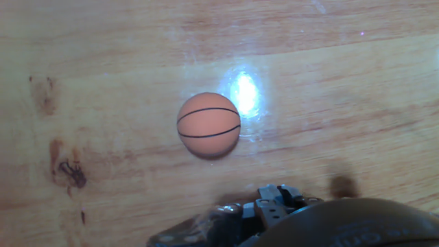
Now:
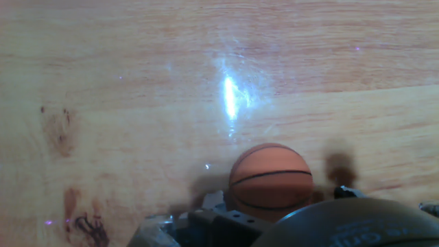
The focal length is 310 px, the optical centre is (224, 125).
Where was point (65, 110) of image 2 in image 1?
[48, 78]
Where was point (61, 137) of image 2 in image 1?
[46, 100]
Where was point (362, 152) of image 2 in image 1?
[288, 102]
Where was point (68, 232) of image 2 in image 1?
[54, 174]
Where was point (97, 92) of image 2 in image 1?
[73, 63]
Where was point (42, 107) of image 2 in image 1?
[30, 77]
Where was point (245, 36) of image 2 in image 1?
[190, 12]
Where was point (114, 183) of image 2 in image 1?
[89, 135]
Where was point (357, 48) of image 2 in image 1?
[281, 18]
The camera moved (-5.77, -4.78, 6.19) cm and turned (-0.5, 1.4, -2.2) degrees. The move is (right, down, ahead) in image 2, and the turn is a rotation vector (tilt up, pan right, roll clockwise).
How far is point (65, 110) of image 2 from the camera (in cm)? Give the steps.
Same point in image 1: (48, 78)
Lens distortion: small
Corrected for the turn = (48, 78) rotated by (0.5, -1.4, 2.2) degrees = (40, 68)
Shift in y = 68 - 110 = -42 px
Pixels from centre = 68 - 125 = -57 px
Depth = (focal length · move down - pixels from centre · move ahead) / shift = (310 · (-4.78) - (-57) · 6.19) / (-42) = (-1481.8 - (-352.83)) / (-42) = -1128.97 / (-42) = 26.9 cm
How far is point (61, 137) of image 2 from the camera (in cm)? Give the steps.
Same point in image 1: (46, 100)
Lens distortion: small
Corrected for the turn = (46, 100) rotated by (0.5, -1.4, 2.2) degrees = (37, 90)
Shift in y = 90 - 137 = -47 px
Pixels from centre = 90 - 125 = -35 px
Depth = (focal length · move down - pixels from centre · move ahead) / shift = (310 · (-4.78) - (-35) · 6.19) / (-47) = (-1481.8 - (-216.65)) / (-47) = -1265.15 / (-47) = 26.9 cm
